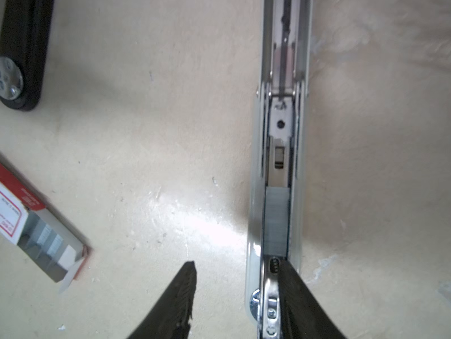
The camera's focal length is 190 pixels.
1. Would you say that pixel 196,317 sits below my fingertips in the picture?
yes
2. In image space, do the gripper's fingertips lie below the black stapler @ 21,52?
yes
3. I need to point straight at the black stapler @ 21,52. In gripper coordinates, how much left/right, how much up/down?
15.8 cm left / 9.5 cm up
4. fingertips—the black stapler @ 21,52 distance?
21.1 cm
